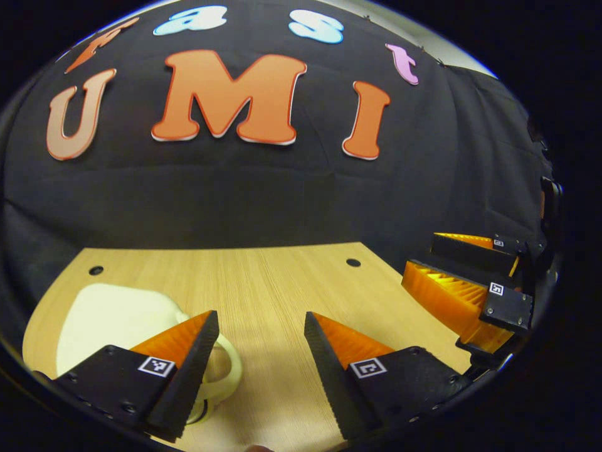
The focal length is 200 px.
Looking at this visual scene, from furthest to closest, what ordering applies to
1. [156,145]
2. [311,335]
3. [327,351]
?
[156,145]
[311,335]
[327,351]

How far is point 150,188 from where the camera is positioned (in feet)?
1.412

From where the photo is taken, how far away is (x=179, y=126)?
364mm

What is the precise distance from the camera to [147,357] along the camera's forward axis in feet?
0.168

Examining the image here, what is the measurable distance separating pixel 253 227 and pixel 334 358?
1.784 ft

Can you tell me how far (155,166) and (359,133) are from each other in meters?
0.568

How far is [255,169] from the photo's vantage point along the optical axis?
19.66 inches

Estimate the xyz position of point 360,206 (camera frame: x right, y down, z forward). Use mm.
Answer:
(202, -74, 650)

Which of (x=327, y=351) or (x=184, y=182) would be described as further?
(x=184, y=182)

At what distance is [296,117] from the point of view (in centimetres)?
44.6

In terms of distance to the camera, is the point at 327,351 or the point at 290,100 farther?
the point at 290,100

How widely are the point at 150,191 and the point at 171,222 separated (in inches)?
5.00

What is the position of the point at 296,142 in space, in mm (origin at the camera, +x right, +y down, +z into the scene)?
(-3, -247, 488)

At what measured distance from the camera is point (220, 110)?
1.225ft

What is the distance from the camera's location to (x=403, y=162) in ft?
1.890

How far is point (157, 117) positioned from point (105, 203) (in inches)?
13.38

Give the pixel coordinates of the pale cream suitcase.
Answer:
(107, 320)

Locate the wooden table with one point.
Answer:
(270,282)

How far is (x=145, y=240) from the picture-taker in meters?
0.502
